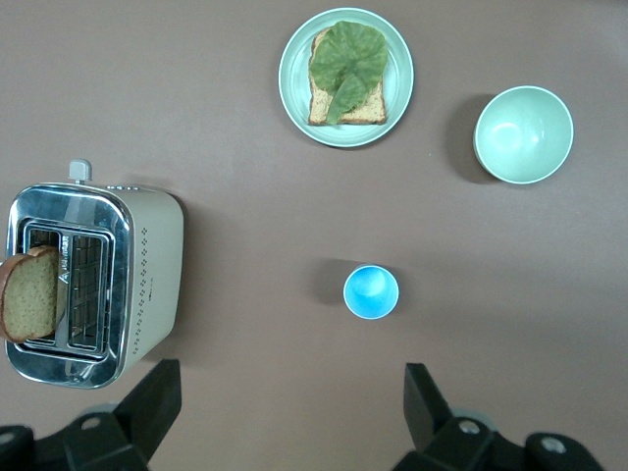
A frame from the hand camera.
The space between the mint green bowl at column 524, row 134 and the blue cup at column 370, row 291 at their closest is 0.210 meters.
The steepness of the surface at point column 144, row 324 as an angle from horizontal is 90 degrees.
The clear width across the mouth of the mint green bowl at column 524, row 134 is 0.122 meters.
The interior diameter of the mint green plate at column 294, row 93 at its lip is 0.189 meters.
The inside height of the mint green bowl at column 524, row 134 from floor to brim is 0.036 meters.
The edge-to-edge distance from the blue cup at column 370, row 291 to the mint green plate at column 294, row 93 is 0.184 meters.
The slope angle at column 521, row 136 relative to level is 7 degrees.
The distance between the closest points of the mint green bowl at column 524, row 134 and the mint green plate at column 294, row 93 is 0.102 meters.
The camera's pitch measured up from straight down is 6 degrees.
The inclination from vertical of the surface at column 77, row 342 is 79 degrees.
